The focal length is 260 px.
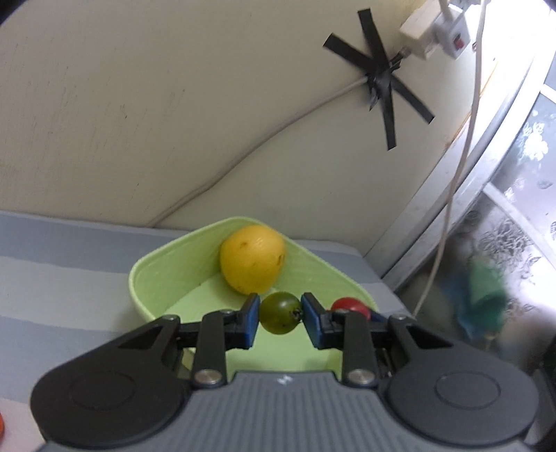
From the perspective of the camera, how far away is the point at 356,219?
420 millimetres

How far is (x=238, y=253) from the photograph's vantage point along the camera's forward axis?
21.0 cm

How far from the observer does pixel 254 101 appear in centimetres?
21.8

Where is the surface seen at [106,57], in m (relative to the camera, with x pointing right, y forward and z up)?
(-0.138, 0.128, 0.142)

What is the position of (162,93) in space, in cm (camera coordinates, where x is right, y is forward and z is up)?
(-10.1, 17.5, 12.2)

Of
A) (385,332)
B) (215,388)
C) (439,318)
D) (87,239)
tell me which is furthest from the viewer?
(439,318)

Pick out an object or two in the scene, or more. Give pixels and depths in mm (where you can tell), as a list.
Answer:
- wall socket (434, 33)
- light green tray (152, 278): 162 mm
- yellow citrus fruit (252, 258): 209 mm
- white cable (451, 194)
- small green fruit (279, 312): 137 mm

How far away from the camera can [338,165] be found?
1.049 feet

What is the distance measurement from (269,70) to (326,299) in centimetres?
23.1

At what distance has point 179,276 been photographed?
0.639ft

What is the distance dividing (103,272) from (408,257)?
0.52m

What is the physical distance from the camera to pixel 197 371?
0.06 meters

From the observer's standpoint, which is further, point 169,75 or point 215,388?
point 169,75

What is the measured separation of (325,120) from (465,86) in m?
0.29

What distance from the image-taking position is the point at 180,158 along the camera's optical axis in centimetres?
22.6

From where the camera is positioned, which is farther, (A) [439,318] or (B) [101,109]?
(A) [439,318]

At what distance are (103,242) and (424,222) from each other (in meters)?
0.51

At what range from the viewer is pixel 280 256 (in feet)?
0.73
